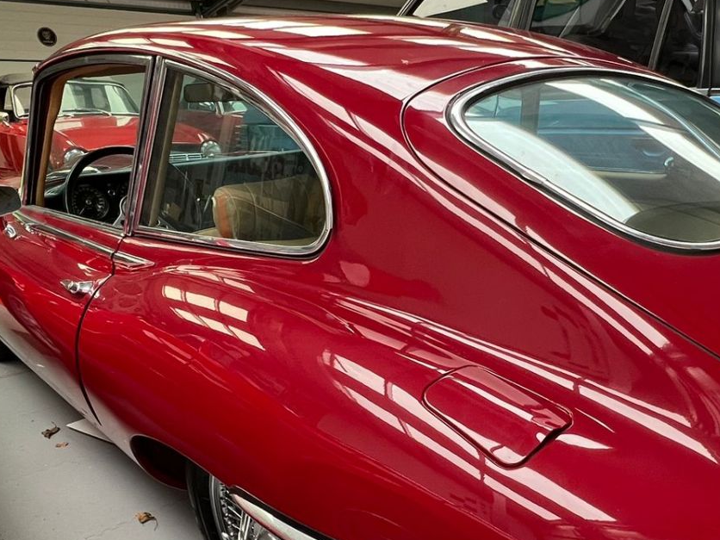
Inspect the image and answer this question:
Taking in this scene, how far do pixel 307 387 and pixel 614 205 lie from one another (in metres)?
0.63

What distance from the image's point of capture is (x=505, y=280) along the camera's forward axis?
1.09m

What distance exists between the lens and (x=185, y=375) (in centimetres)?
145

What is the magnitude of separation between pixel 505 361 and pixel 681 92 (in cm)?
113

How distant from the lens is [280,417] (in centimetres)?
122

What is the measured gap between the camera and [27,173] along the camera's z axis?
8.48ft

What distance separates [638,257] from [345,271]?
1.71ft

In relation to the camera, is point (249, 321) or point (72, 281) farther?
point (72, 281)

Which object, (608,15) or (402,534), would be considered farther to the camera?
(608,15)

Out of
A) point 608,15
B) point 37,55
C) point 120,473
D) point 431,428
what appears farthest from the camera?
point 37,55

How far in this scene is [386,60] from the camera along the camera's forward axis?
1.51 metres

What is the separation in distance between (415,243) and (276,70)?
554 mm

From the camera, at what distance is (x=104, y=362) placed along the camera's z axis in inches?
68.5

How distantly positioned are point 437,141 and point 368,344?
39cm

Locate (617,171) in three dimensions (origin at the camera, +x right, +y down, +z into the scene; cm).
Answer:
(51, -19, 131)

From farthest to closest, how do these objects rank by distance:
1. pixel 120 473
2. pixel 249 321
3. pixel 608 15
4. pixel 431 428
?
pixel 608 15 > pixel 120 473 > pixel 249 321 > pixel 431 428

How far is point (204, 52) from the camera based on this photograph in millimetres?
1733

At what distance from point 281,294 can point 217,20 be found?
929 millimetres

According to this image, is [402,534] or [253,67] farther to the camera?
[253,67]

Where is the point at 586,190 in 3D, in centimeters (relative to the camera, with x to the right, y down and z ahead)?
(42, -14, 122)

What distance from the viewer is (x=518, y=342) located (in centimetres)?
104

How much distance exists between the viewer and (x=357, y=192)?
131 centimetres

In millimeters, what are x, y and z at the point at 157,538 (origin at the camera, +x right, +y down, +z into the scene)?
(-646, 897, 2294)
